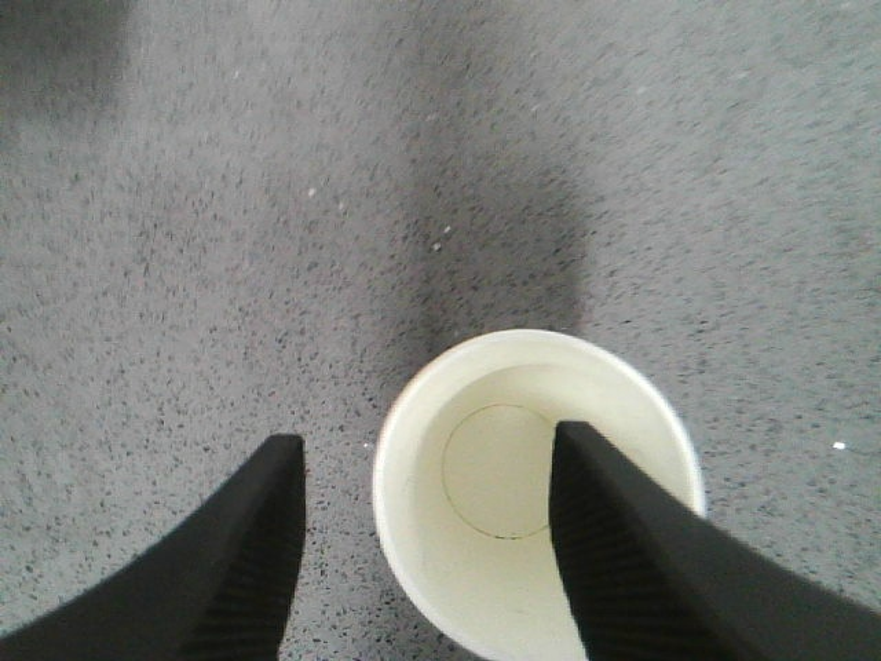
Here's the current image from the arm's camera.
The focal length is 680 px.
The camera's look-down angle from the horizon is 78°.
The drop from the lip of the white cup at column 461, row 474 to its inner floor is 12.0 centimetres.
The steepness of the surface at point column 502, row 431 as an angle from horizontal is 9°.
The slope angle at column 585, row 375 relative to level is 59°.
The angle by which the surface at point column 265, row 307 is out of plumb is 90°.
